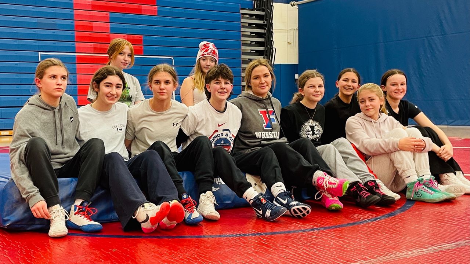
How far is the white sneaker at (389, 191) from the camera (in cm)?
274.3
